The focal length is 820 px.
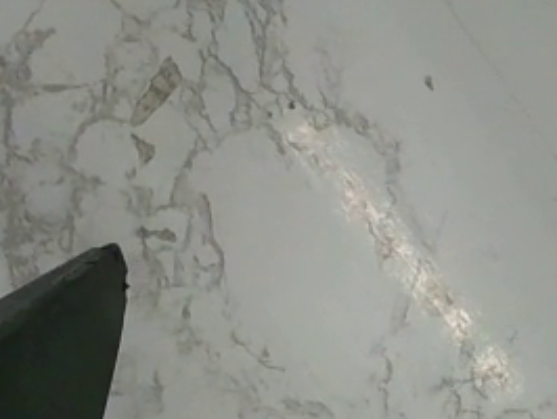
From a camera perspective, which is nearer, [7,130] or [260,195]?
[7,130]

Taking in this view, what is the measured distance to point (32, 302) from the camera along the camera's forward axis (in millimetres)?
114

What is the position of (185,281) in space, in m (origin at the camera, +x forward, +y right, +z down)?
(0.300, -0.033, 0.025)

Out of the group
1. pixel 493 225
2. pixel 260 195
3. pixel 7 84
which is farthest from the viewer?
pixel 493 225

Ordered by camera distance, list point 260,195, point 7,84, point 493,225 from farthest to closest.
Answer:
point 493,225 > point 260,195 > point 7,84

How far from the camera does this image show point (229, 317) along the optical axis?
0.997 feet

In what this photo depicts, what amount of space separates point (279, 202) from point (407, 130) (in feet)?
0.191

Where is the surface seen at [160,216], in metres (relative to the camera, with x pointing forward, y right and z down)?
(0.296, -0.041, 0.002)

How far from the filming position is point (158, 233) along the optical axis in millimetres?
296

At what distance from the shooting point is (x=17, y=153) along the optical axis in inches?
11.17

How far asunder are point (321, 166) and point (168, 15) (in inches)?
3.08

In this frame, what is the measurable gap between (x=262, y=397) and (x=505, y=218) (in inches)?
4.73

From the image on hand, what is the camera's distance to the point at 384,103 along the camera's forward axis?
315 mm

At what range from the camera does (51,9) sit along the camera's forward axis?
28.4cm

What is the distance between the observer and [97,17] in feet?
0.945

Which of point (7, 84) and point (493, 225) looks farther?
point (493, 225)

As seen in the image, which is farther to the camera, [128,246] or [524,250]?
[524,250]

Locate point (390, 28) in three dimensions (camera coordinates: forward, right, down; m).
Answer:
(0.315, 0.044, -0.071)

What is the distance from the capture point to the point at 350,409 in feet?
1.041

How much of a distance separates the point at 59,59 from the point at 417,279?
6.14 inches

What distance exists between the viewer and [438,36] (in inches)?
12.59

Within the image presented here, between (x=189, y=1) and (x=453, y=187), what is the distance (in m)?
0.125
